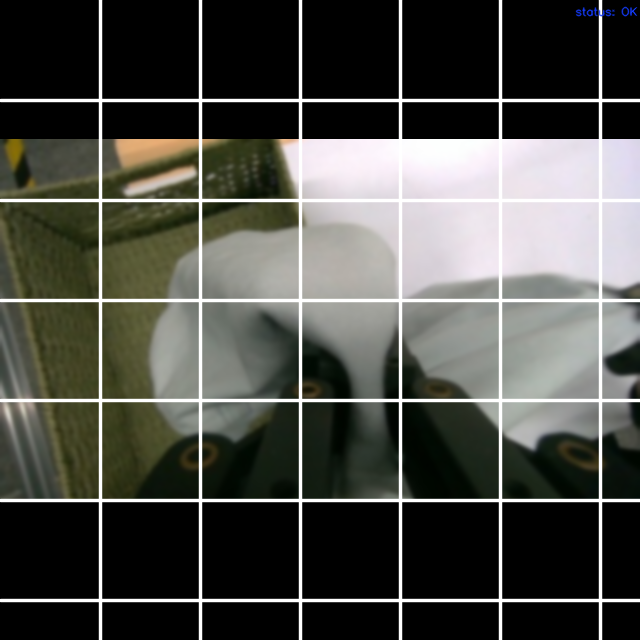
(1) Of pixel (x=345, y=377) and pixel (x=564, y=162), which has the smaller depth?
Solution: Pixel (x=345, y=377)
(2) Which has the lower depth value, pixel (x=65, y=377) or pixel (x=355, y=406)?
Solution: Pixel (x=355, y=406)
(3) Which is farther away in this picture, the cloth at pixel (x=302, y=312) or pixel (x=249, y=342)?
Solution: Pixel (x=249, y=342)
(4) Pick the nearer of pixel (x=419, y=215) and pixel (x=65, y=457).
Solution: Pixel (x=65, y=457)
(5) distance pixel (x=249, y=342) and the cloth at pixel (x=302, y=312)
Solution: 0.030 metres
